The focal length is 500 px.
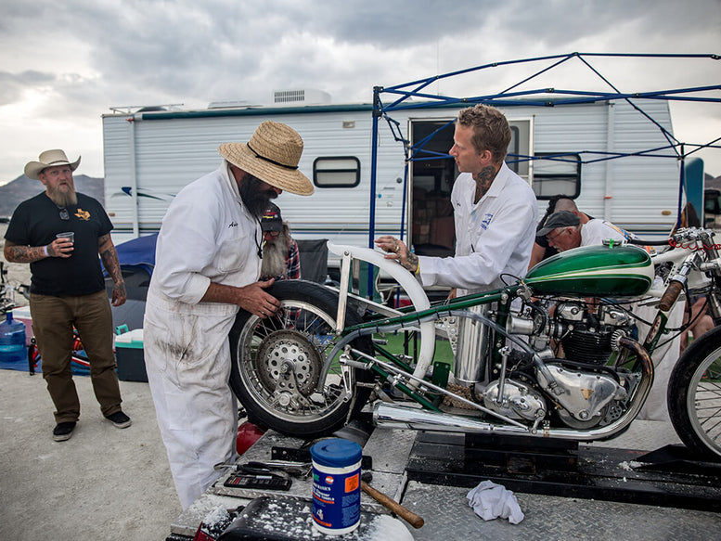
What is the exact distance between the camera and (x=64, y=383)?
3777 mm

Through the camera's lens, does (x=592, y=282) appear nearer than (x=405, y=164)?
Yes

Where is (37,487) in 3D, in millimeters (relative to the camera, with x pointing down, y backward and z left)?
(1325, -3033, 1972)

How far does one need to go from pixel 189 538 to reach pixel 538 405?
4.99 ft

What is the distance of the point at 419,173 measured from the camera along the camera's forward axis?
8.46 metres

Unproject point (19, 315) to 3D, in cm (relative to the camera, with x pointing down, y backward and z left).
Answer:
(52, -581, 399)

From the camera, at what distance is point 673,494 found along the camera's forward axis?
6.62 feet

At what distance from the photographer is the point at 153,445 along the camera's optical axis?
362cm

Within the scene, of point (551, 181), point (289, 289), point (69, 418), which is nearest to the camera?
point (289, 289)

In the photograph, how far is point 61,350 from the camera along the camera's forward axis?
12.4ft

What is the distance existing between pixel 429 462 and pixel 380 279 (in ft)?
13.4

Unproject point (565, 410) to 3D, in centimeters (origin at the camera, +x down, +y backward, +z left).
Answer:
(61, -220, -89)

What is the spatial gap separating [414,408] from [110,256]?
9.94 feet

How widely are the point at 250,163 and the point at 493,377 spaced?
4.97 ft

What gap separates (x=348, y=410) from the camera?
247 centimetres

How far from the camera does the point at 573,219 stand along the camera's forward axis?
367 cm

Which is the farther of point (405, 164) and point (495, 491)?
point (405, 164)

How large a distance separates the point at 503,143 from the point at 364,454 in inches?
64.3

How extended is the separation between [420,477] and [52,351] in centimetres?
302

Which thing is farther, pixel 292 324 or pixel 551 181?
pixel 551 181

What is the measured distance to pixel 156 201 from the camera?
7.82 metres

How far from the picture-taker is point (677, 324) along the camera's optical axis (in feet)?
11.8

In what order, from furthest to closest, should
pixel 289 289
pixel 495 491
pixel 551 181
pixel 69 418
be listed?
1. pixel 551 181
2. pixel 69 418
3. pixel 289 289
4. pixel 495 491
